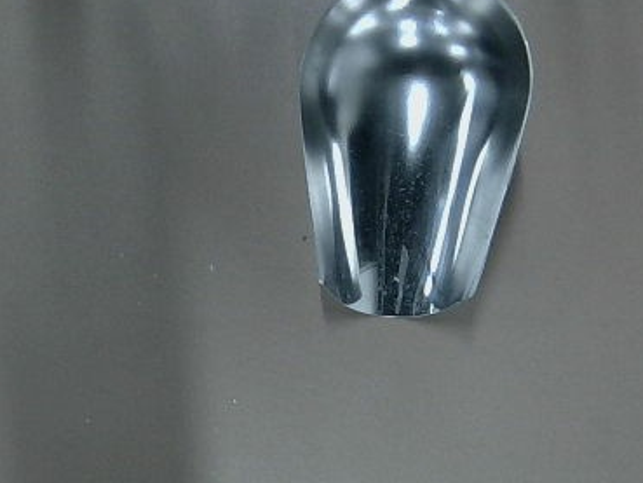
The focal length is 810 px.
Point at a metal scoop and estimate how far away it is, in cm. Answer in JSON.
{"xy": [419, 70], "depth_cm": 33.4}
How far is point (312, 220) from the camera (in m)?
0.374
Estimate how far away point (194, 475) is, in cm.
37.7
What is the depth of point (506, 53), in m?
0.327
